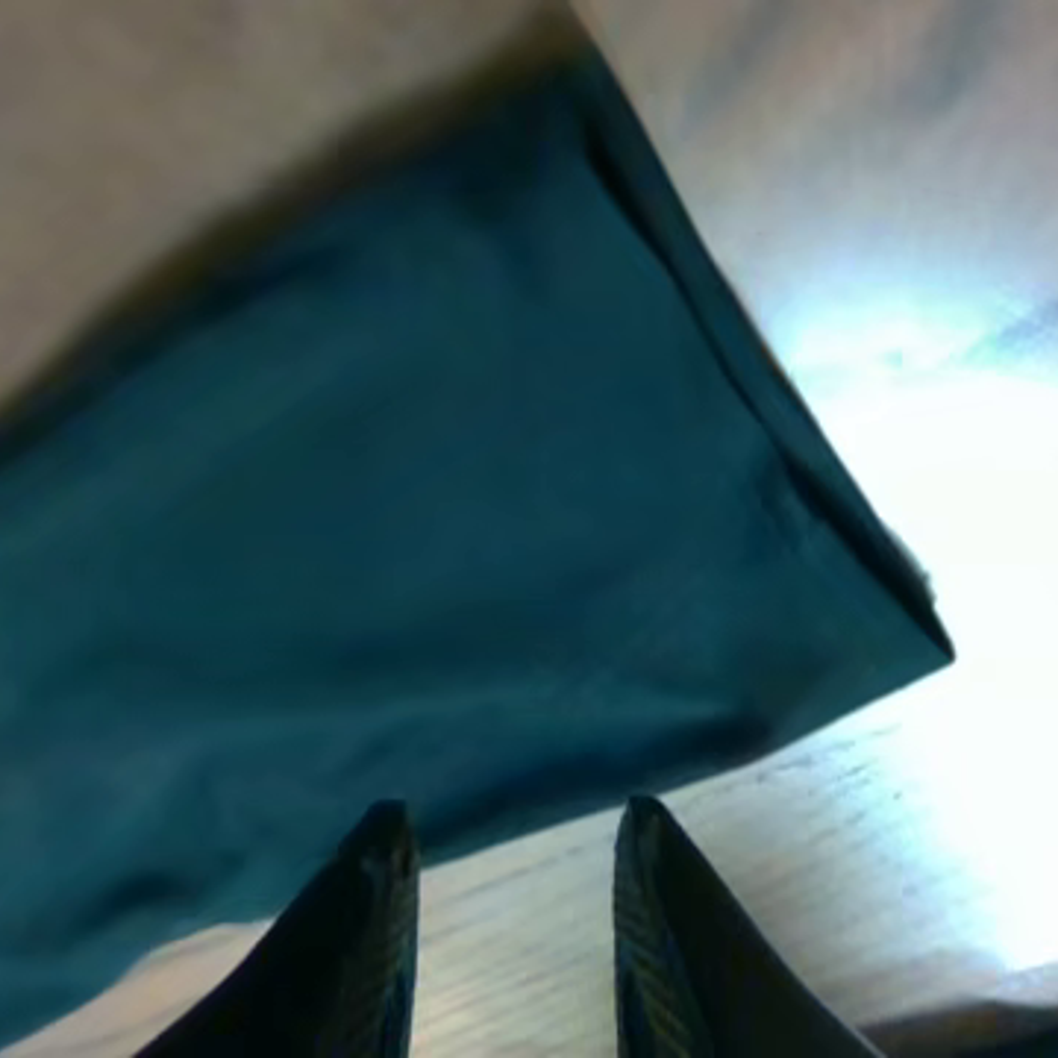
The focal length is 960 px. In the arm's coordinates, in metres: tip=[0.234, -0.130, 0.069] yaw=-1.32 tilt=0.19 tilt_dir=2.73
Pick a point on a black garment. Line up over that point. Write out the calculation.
Black garment: pixel (439, 548)
Going straight down, the gripper lands at: (576, 467)
Error right in the image ≈ -0.025 m
Error up in the image ≈ -0.020 m
Image right, in the arm's axes = (cos(yaw), sin(yaw)) = (cos(-1.32), sin(-1.32)) = (0.248, -0.969)
Image up, in the arm's axes = (-sin(yaw), cos(yaw)) = (0.969, 0.248)
Move = error right * image right + error up * image up = -0.025 * (0.248, -0.969) + (-0.020) * (0.969, 0.248) = (-0.026, 0.019) m
Target = tip + move = (0.234, -0.130) + (-0.026, 0.019) = (0.208, -0.111) m
Length of the move = sqrt((-0.026)^2 + 0.019^2) = 0.032 m
Lined up to begin with (within 0.02 m)? 0.032 >= 0.02, so no
